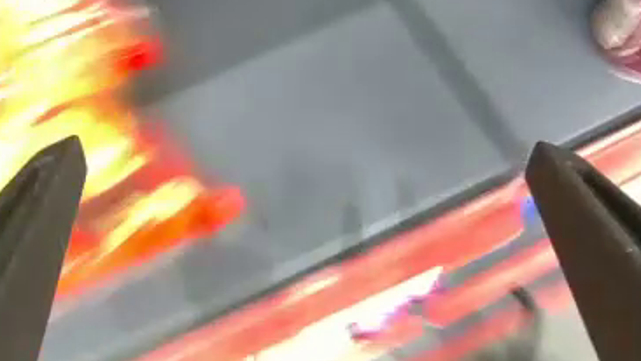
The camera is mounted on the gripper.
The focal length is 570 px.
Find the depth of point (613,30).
0.342 m.
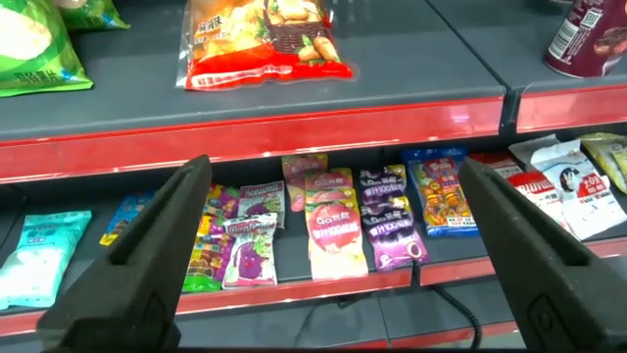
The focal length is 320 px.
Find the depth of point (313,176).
0.767 m.
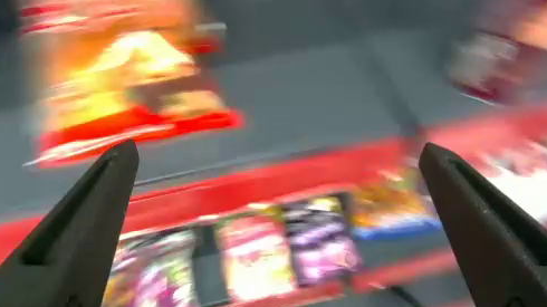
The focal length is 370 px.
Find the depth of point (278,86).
0.383 m.
